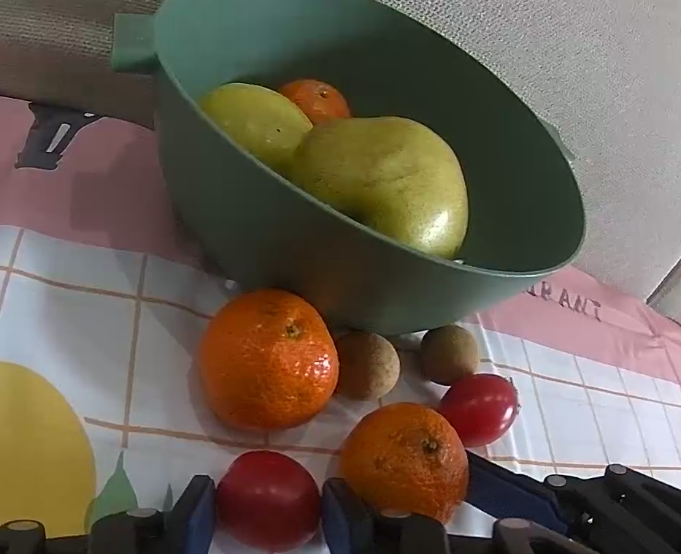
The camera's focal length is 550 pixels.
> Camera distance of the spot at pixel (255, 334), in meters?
0.16
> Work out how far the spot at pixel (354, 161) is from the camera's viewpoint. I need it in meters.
0.16
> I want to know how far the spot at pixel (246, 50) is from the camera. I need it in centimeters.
26
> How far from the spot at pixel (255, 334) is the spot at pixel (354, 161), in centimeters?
6
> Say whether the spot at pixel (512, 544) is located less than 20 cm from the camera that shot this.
yep
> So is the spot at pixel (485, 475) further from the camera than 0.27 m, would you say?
nope
